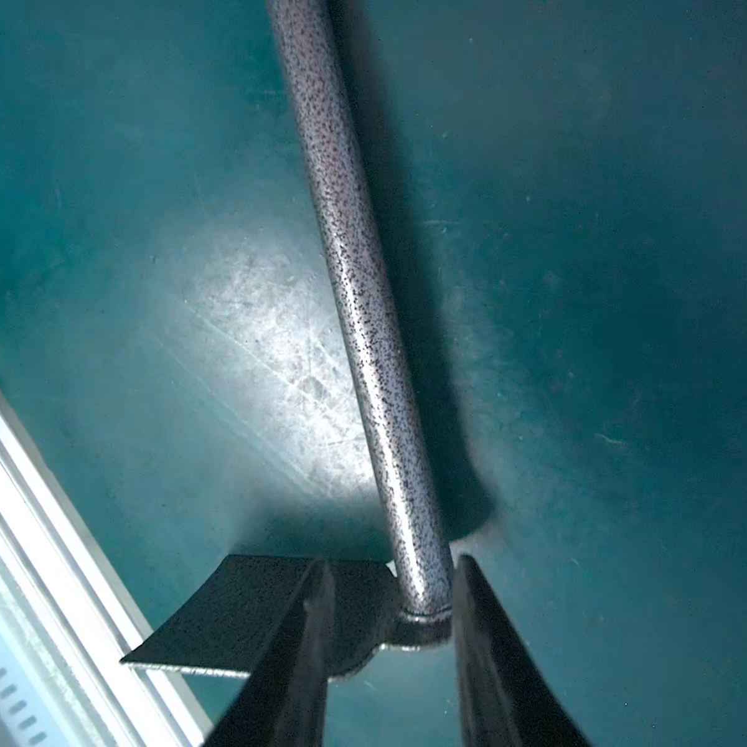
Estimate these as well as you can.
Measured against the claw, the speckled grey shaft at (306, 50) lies left.
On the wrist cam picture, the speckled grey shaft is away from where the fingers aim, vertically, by 5 in up.
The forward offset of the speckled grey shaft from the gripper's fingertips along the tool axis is 5 in.
